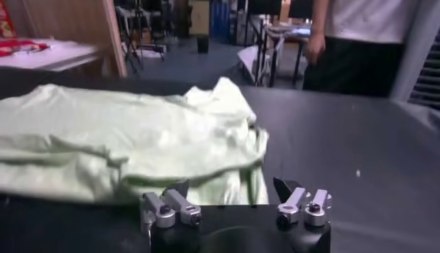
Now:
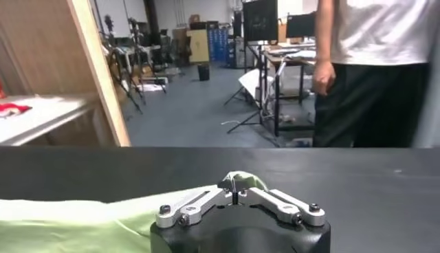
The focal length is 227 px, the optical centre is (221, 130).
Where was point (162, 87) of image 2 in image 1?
[161, 55]
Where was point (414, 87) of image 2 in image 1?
[390, 65]
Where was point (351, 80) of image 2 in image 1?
[338, 53]
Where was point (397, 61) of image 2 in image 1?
[379, 39]
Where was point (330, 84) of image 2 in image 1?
[320, 54]
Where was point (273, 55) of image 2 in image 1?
[274, 31]
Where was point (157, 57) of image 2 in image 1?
[157, 24]
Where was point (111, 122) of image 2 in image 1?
[120, 70]
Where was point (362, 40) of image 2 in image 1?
[352, 17]
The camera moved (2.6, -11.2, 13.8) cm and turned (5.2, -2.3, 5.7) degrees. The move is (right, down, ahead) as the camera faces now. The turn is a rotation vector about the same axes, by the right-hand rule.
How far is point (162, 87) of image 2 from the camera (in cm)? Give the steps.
Same point in image 1: (161, 55)
Lens distortion: small
Corrected for the turn = (161, 55) rotated by (-5.2, 2.3, -5.7) degrees = (166, 83)
Disparity in x = 166 - 162 = 4 px, too small to triangulate
Depth by eye ≈ 452.3 cm
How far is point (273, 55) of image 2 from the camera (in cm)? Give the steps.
Same point in image 1: (274, 31)
Lens distortion: small
Corrected for the turn = (274, 31) rotated by (-5.2, 2.3, -5.7) degrees = (273, 49)
Disparity in y = 49 - 55 = -6 px, too small to triangulate
Depth by eye ≈ 226.8 cm
